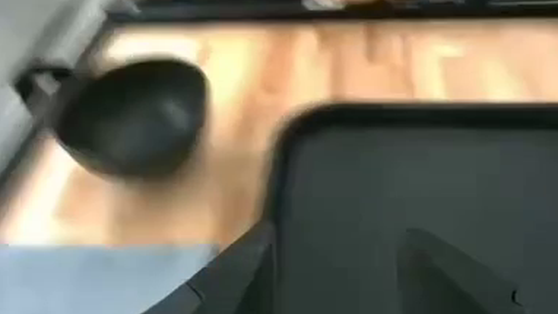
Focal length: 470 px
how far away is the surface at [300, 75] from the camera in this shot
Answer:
Roughly 28.7 in.
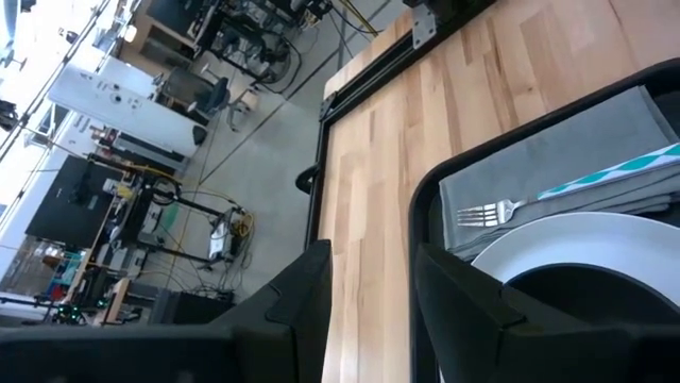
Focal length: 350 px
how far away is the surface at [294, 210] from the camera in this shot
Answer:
Roughly 105.3 in.
